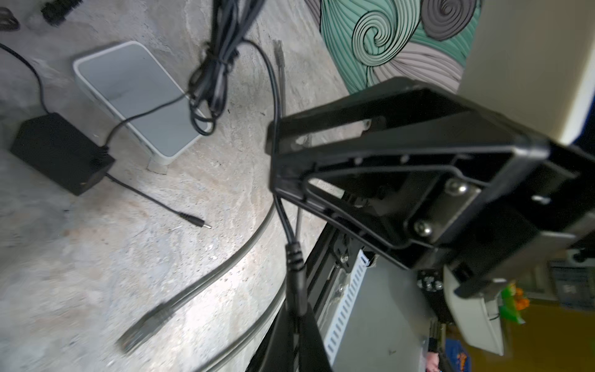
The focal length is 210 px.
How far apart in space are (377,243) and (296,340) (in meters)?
0.05

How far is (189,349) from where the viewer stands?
8.49 inches

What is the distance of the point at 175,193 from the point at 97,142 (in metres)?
0.08

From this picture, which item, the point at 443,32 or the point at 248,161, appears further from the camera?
the point at 443,32

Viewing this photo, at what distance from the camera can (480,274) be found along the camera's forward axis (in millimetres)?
89

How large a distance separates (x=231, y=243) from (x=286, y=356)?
21.7 centimetres

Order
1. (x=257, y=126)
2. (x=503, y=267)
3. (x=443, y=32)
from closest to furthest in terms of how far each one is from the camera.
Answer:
(x=503, y=267) → (x=257, y=126) → (x=443, y=32)

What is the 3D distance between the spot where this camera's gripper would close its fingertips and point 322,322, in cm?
29.1

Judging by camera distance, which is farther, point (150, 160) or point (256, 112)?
point (256, 112)

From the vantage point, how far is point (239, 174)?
0.949ft

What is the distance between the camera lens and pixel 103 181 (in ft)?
0.63

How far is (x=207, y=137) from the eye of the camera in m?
0.27

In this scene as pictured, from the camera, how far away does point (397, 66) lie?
0.52 m

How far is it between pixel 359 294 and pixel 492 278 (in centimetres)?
37.3

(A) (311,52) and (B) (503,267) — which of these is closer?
(B) (503,267)

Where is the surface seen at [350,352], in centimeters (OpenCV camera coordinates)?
(10.3, 27.0, 37.4)

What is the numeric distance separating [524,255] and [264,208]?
0.863ft

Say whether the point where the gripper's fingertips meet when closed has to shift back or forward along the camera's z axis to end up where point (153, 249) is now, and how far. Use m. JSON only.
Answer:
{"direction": "forward", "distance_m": 0.116}

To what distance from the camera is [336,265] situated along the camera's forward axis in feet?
1.28

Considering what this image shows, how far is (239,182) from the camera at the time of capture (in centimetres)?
28.7

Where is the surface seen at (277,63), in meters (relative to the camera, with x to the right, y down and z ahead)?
(-0.028, -0.218, 0.381)

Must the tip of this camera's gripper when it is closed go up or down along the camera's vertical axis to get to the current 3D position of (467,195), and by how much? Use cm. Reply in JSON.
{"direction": "up", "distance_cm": 5.0}

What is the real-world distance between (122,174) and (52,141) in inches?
2.06

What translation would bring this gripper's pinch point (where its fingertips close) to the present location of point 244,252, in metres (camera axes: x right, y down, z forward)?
(-0.060, 0.022, 0.171)

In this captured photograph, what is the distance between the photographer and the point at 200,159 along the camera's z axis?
257mm

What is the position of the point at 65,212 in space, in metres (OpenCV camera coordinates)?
(-0.190, 0.016, 0.174)

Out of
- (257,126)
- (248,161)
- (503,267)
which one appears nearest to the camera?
(503,267)
